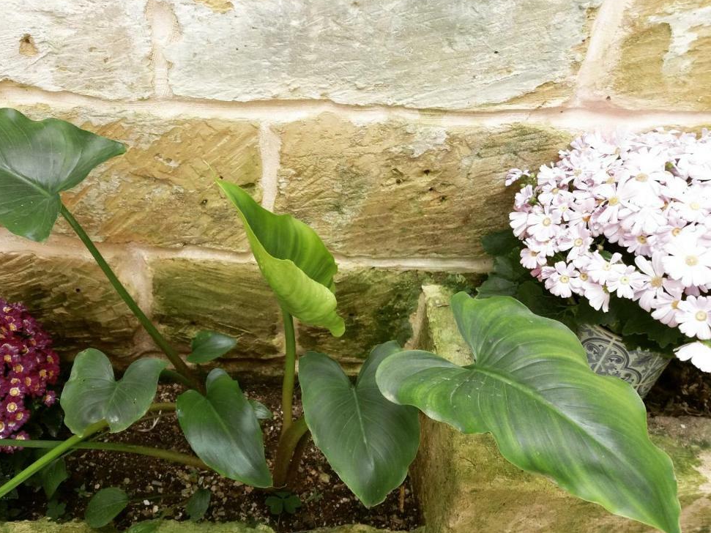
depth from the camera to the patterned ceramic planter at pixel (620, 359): 0.848 meters.
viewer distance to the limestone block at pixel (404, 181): 0.933 meters.
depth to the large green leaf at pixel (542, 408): 0.664 meters.
